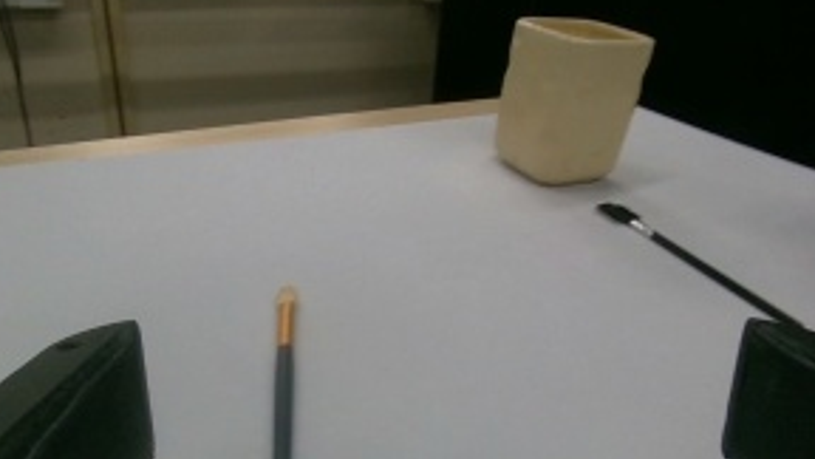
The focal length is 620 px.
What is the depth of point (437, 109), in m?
0.708
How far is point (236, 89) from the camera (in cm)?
164.9
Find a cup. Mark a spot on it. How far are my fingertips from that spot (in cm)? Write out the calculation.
Where the fingertips would meet: at (426, 344), depth ≈ 11.4 cm
Cup: at (578, 58), depth ≈ 42.7 cm
Ahead = object depth - fingertip depth = 42.7 - 11.4 = 31.3 cm
Right of the fingertips ≈ 13.3 cm
Down from the fingertips ≈ -17.9 cm
Total distance = sqrt(ahead^2 + right^2 + down^2) = sqrt(31.3^2 + 13.3^2 + (-17.9)^2) = 38.4 cm
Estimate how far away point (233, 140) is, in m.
0.572
